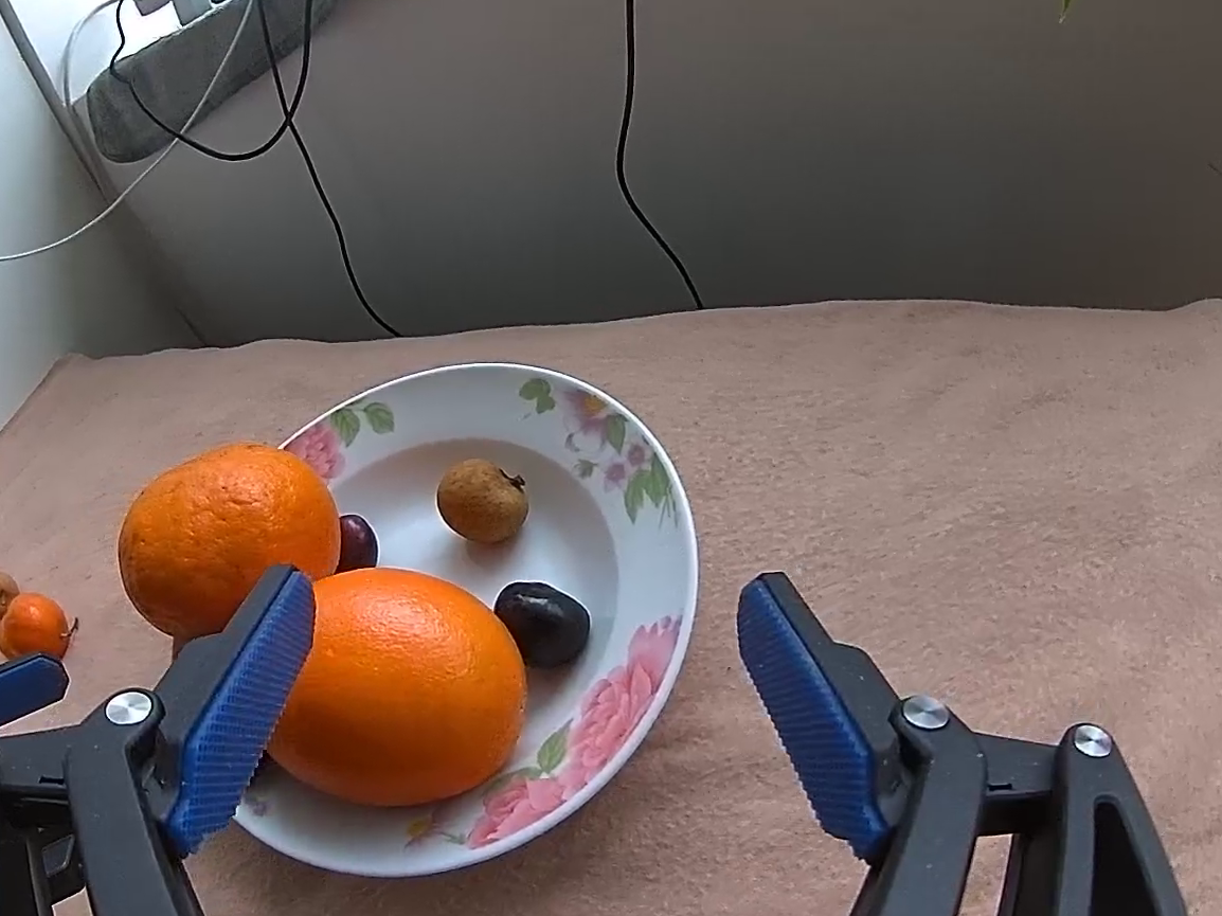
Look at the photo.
(1) I'm wondering whether the small brown fruit located at column 484, row 503 is less wide than 2 cm.
a) No b) Yes
Solution: a) No
(2) So how far away from us is the small brown fruit located at column 484, row 503 in this picture?
a) 20.7 cm b) 10.4 cm
Solution: a) 20.7 cm
